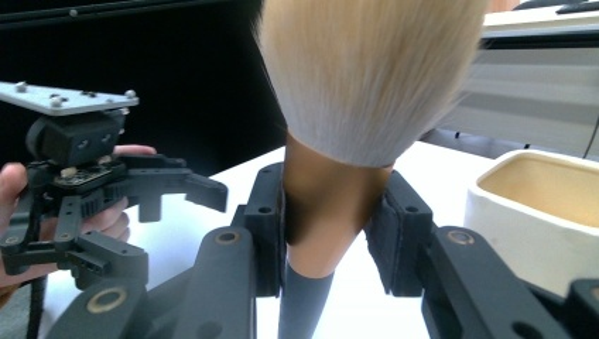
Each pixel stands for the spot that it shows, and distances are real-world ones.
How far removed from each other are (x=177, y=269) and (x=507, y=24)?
4.765 ft

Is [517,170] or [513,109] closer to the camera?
[517,170]

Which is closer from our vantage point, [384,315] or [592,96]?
[384,315]

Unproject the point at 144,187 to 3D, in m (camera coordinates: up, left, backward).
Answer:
(-0.015, 0.122, -0.243)

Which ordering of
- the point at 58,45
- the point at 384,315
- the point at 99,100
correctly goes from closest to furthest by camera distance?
the point at 99,100 < the point at 384,315 < the point at 58,45

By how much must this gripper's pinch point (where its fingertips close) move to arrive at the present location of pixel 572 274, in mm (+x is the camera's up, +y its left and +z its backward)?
(-52, -141, -55)

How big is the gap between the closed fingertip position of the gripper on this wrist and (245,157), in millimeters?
1371

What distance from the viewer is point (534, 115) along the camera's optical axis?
125.5 centimetres

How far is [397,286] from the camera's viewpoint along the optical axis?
8.1cm

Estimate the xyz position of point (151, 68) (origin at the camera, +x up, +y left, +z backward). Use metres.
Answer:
(0.361, 0.529, -1.099)

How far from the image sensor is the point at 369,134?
0.07 metres

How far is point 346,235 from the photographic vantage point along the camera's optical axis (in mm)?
91

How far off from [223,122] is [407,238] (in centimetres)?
133.1

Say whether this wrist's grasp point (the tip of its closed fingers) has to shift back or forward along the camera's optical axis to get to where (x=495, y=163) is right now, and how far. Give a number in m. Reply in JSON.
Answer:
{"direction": "forward", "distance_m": 0.112}

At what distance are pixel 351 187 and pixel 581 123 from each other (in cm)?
150.7

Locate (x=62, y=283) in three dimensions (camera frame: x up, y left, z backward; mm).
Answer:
(-132, 271, -349)

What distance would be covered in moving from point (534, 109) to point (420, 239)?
152.0cm

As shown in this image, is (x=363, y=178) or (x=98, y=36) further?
(x=98, y=36)

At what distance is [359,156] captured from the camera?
74mm

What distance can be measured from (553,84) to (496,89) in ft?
0.66

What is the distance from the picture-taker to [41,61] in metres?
0.89

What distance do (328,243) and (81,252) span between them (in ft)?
0.51

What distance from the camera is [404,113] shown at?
66 millimetres

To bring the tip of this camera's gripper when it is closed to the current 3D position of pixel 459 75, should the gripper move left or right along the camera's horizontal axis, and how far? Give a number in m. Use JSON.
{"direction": "right", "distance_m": 0.025}

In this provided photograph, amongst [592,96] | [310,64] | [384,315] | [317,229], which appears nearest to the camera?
[310,64]

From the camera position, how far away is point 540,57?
3.817 feet

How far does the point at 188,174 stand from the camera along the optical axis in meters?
0.26
